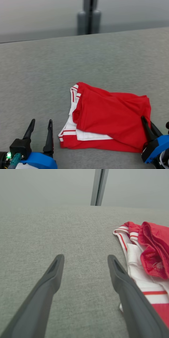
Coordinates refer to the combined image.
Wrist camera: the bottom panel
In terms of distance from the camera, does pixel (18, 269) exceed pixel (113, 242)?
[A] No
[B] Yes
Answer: [A] No
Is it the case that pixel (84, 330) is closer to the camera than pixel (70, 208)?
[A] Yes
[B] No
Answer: [A] Yes
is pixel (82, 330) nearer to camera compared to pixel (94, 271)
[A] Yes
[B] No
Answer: [A] Yes
